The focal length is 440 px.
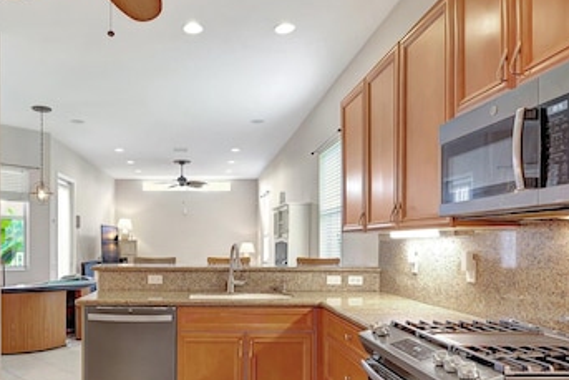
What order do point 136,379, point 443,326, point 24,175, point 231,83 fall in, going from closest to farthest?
point 443,326
point 136,379
point 231,83
point 24,175

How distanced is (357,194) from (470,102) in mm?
1153

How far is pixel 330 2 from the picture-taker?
3.42 metres

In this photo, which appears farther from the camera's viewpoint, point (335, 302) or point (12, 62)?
point (12, 62)

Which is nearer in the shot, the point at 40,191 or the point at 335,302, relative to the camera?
the point at 335,302

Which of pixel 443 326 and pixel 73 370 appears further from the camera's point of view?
pixel 73 370

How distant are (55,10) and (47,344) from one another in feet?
11.9

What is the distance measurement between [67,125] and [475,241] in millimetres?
5499

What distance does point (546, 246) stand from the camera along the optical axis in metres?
1.99

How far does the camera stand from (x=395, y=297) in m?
3.16

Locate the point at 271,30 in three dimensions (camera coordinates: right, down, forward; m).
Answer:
(-0.14, -1.24, 3.76)

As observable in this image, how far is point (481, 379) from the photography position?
1.26m

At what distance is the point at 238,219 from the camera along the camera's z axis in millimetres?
11120

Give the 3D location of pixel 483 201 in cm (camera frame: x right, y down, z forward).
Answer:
(68, 6, 171)

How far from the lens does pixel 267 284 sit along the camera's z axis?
134 inches

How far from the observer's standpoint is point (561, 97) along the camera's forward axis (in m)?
1.42

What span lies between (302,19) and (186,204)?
7.91 metres

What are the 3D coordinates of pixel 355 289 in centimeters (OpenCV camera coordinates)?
(53, 79, 350)

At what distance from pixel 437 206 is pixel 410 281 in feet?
3.79

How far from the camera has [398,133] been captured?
2494mm

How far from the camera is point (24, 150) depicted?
5.98 m

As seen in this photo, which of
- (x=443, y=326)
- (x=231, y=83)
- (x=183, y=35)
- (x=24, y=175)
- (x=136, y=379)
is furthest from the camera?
(x=24, y=175)

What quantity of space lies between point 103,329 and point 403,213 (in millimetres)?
1967
